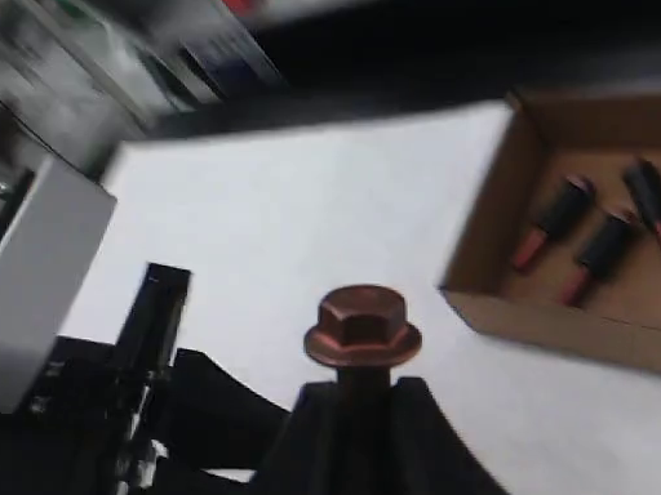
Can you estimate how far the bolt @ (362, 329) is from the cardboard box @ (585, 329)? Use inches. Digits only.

10

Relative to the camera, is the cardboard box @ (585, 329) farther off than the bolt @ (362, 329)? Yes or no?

Yes

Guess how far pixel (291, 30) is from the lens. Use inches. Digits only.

27

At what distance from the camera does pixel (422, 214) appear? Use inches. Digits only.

19

